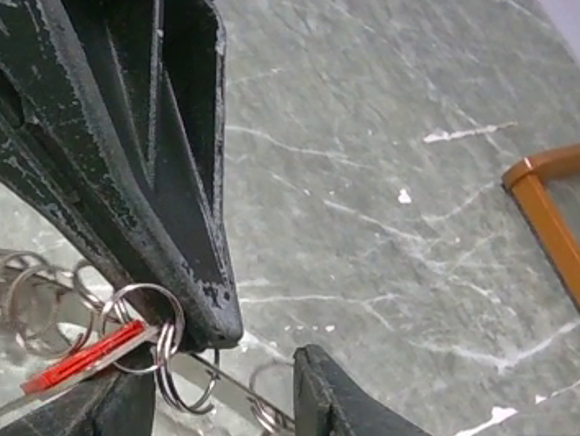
1. Depth check: which is nearer the camera, the spot at (290, 176) or the spot at (436, 20)?
The spot at (290, 176)
2. What is the depth value of the spot at (7, 128)?
About 11 centimeters
3. How far is the spot at (489, 13) away from the spot at (290, 176)?
About 31 centimeters
4. what depth is the spot at (128, 35) at
About 14 centimeters
5. Could you estimate how far the spot at (15, 199) is from the camera?
About 42 centimeters
6. Range to the spot at (382, 89)?
About 57 centimeters
7. Could you check if the spot at (489, 13) is closer to the camera than 30 centimeters?
No
8. Between the spot at (382, 89) and the spot at (128, 35), how far is it?
About 46 centimeters
